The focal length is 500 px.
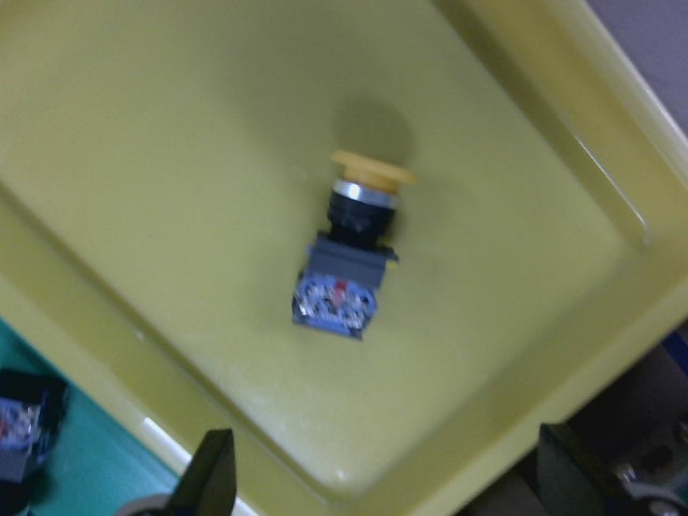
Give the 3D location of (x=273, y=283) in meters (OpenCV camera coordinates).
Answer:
(-0.041, 0.014, 0.285)

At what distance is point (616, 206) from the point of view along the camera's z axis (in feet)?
0.91

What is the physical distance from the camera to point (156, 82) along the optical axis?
0.865 ft

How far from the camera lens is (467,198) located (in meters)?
0.28

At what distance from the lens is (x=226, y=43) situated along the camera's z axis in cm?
26.2

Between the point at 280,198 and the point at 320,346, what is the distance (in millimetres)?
89

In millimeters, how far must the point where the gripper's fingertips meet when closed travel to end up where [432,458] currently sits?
131

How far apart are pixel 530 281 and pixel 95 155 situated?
0.819 feet

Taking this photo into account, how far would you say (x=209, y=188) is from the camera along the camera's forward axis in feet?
0.90

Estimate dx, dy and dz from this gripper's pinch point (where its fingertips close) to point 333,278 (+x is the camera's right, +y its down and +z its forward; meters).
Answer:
(-0.018, -0.047, 0.095)

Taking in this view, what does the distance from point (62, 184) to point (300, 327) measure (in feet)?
0.49

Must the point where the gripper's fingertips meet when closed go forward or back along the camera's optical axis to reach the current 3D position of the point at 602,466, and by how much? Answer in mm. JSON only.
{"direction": "back", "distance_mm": 41}

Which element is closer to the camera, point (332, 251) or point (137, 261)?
point (332, 251)

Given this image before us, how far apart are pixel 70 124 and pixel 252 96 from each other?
0.10 m

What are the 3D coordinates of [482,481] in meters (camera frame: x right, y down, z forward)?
(0.068, 0.112, 0.251)

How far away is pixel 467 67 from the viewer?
0.887 ft

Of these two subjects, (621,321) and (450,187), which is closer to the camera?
(621,321)

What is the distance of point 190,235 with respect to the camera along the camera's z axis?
0.28m

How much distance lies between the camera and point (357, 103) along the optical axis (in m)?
0.27

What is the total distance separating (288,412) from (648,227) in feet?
0.75

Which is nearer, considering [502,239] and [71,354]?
[71,354]

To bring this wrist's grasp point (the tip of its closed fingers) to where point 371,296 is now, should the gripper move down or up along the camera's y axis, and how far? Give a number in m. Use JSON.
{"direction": "up", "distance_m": 0.038}

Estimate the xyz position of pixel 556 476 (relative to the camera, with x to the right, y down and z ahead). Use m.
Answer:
(0.056, 0.058, 0.133)

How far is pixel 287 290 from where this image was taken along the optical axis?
11.26 inches
